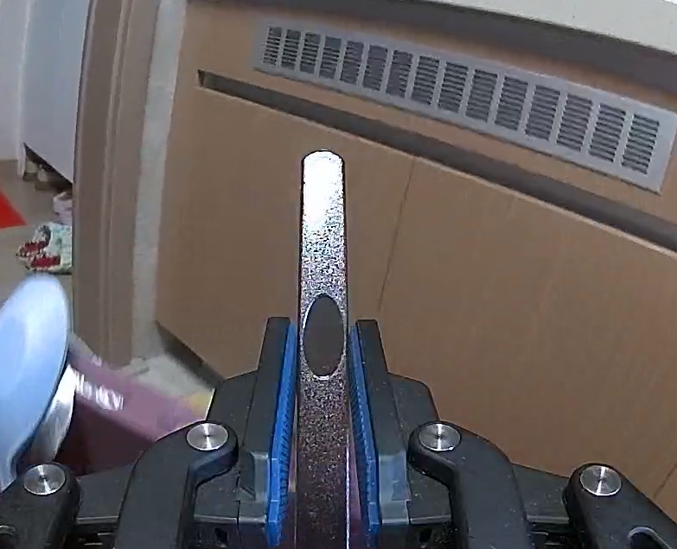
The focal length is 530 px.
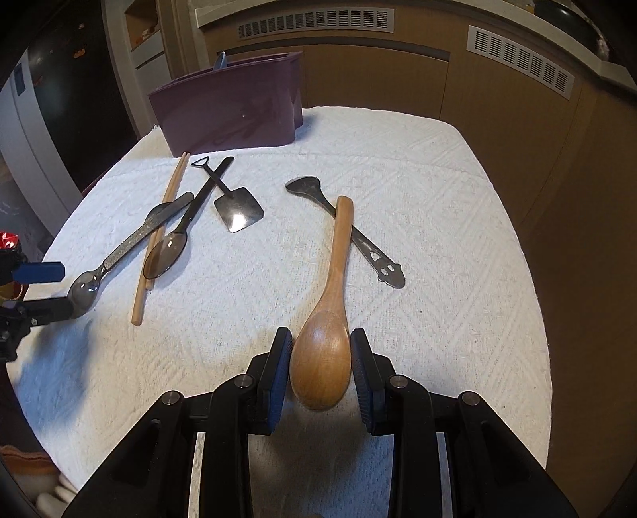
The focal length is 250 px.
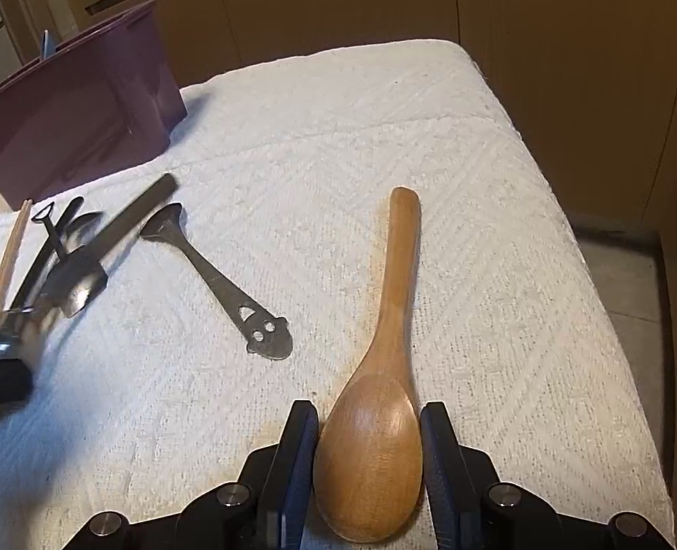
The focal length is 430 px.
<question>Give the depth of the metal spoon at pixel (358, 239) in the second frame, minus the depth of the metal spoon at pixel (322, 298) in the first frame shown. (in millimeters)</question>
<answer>37 millimeters</answer>
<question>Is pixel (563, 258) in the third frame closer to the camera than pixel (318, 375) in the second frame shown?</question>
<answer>No</answer>
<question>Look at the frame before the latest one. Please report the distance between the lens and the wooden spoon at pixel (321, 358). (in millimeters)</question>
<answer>Approx. 107 millimeters</answer>
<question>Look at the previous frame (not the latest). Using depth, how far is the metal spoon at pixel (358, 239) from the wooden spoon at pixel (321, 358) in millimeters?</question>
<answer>Approx. 88 millimeters</answer>
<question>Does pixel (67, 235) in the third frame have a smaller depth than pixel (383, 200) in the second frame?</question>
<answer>No</answer>
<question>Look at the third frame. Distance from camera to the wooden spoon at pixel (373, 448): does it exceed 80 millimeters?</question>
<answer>Yes</answer>
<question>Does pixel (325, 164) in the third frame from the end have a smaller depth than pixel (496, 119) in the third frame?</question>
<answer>Yes</answer>
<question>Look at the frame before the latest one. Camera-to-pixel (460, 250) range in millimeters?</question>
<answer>Approx. 158 millimeters</answer>
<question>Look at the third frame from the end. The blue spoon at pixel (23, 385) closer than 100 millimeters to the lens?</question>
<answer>No</answer>
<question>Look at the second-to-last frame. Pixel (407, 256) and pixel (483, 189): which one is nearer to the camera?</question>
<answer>Pixel (407, 256)</answer>
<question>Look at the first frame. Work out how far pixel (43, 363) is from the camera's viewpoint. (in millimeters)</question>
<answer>Approx. 147 millimeters</answer>
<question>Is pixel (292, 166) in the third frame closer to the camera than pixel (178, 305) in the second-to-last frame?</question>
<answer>No</answer>
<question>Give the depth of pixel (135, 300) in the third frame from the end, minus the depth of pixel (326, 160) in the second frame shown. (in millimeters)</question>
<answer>804 millimeters</answer>
